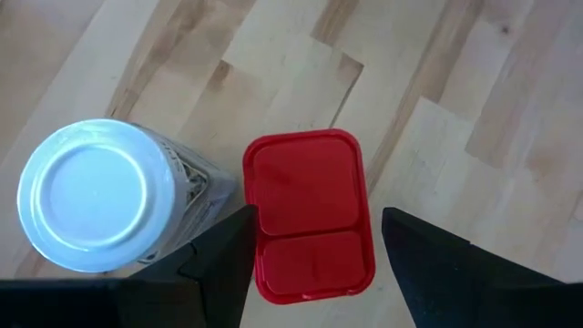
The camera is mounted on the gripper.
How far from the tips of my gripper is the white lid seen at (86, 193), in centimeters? 7.5
